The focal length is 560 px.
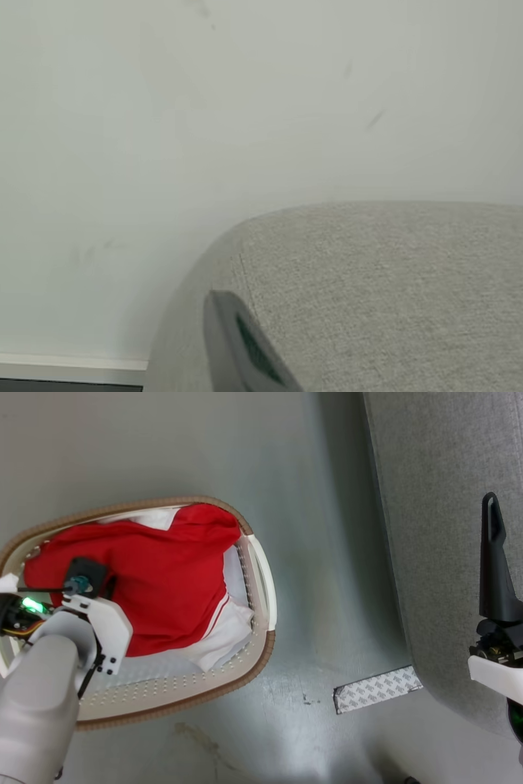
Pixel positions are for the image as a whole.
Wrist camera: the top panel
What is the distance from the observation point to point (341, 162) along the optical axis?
1.685ft

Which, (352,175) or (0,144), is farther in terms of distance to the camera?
(352,175)

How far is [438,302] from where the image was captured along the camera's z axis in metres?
0.27

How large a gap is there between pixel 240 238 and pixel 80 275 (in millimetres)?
229

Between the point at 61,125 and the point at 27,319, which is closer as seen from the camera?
the point at 61,125

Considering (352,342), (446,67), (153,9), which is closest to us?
(352,342)

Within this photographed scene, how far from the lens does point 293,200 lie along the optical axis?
519 mm

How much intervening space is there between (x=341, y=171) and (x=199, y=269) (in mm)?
196

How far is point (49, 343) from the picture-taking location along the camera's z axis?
0.54 metres

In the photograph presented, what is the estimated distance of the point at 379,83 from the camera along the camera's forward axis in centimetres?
49.0

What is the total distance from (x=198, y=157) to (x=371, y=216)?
183 millimetres

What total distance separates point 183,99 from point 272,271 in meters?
0.21

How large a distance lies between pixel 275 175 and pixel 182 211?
0.281 feet

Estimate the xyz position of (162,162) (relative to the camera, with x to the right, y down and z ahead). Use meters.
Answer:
(-0.084, -0.030, 0.478)

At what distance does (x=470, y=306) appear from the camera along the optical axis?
0.865 ft

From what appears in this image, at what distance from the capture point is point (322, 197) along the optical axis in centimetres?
52.4

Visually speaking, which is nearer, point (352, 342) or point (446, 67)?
point (352, 342)

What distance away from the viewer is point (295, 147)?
499mm

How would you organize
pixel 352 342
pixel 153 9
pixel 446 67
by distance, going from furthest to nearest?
pixel 446 67 → pixel 153 9 → pixel 352 342

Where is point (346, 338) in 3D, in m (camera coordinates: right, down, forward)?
(0.035, 0.060, 0.248)

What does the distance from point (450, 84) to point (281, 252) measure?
25.7 cm

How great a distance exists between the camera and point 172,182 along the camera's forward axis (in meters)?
0.49

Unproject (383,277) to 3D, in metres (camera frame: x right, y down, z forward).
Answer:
(0.056, 0.039, 0.284)
